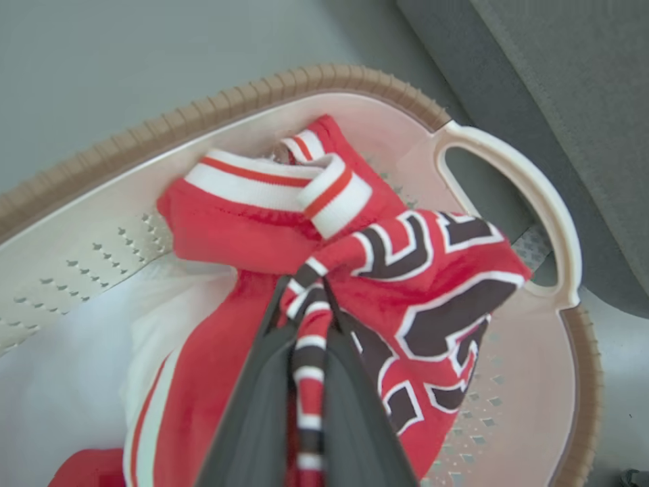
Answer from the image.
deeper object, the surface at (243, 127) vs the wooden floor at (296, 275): Not visible
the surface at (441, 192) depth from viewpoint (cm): 18
